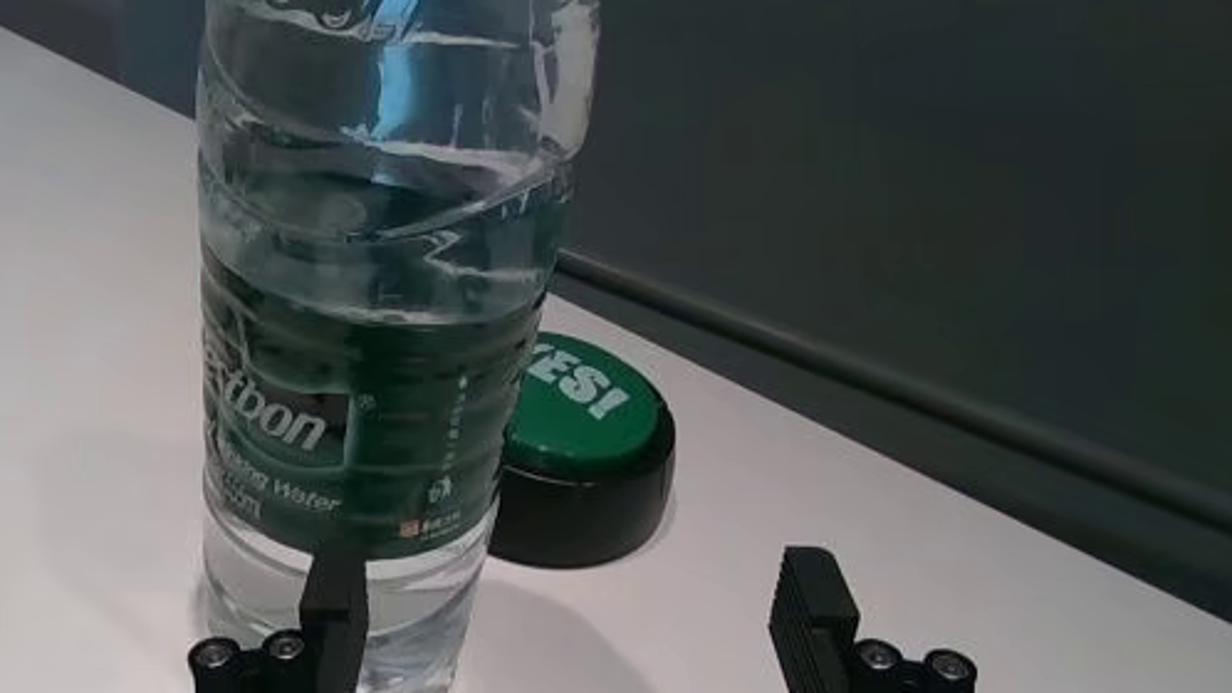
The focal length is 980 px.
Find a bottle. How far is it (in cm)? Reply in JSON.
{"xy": [399, 55], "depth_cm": 13.6}
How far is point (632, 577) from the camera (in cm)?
29.5
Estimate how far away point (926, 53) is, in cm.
62.9
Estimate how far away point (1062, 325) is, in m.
0.668
